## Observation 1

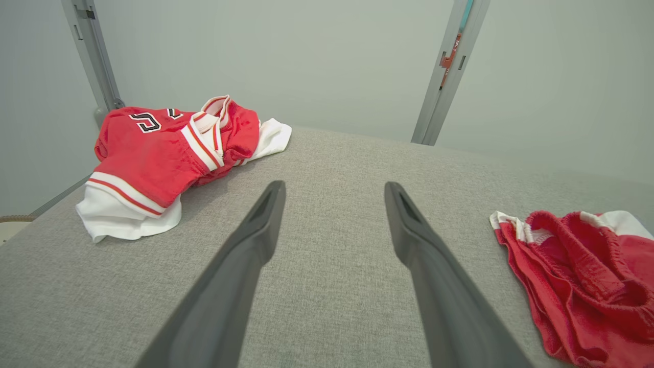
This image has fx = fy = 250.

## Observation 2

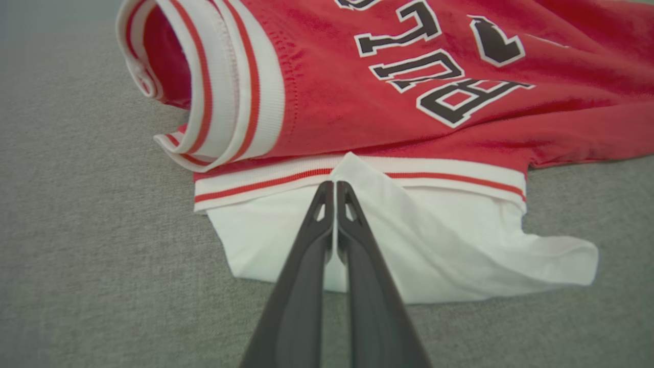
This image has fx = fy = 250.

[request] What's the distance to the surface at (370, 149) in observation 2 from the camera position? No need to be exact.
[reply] 13 cm
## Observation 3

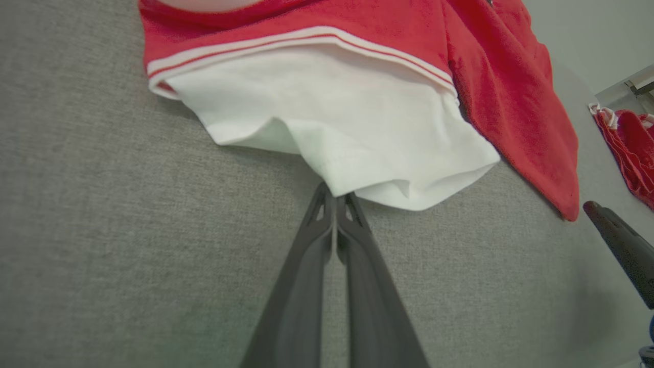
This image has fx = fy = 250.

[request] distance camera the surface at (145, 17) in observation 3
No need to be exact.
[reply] 11 cm
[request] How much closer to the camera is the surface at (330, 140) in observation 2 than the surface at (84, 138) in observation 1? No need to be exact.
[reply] 55 cm
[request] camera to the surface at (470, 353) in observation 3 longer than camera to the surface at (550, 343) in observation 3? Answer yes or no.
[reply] no
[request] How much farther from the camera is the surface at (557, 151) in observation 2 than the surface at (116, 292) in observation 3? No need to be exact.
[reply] 4 cm
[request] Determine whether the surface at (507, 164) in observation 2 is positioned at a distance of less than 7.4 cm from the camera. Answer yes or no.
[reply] no
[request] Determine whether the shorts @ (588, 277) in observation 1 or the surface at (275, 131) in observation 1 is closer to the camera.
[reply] the shorts @ (588, 277) in observation 1
